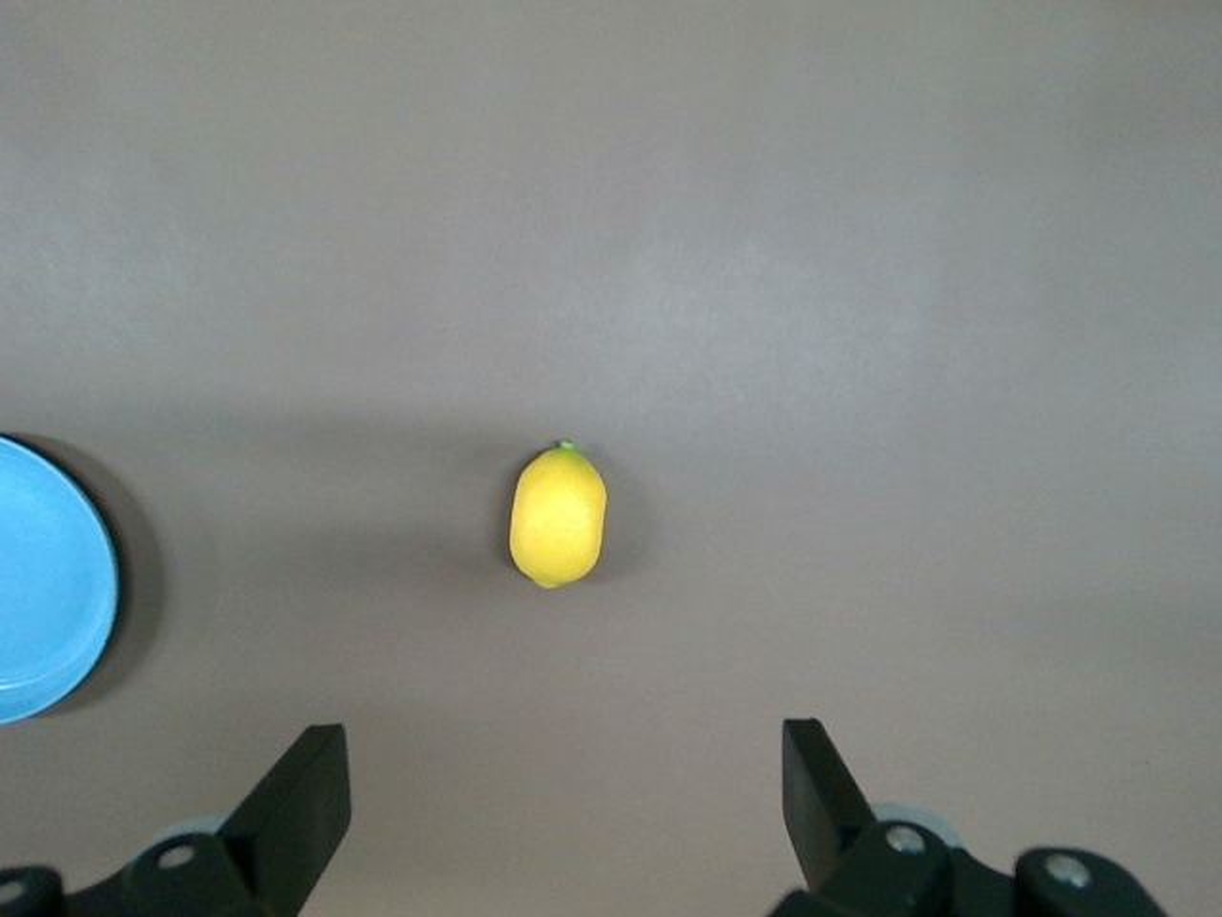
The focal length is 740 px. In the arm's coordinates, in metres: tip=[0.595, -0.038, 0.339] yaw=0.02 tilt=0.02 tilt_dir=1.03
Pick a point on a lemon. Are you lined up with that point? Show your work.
Lemon: at (562, 491)
Spot straight below the gripper: (588, 513)
Gap right in the image: about -0.016 m
Gap up in the image: about 0.013 m
Image right, in the arm's axes = (cos(yaw), sin(yaw)) = (cos(0.02), sin(0.02)) = (1.000, 0.020)
Image up, in the arm's axes = (-sin(yaw), cos(yaw)) = (-0.020, 1.000)
Move = gap right * image right + gap up * image up = -0.016 * (1.000, 0.020) + 0.013 * (-0.020, 1.000) = (-0.016, 0.013) m
Goal = tip + move = (0.595, -0.038) + (-0.016, 0.013) = (0.579, -0.025) m
Length of the move = sqrt((-0.016)^2 + 0.013^2) = 0.021 m
Lined up (within 0.02 m)? 0.021 >= 0.02, so no
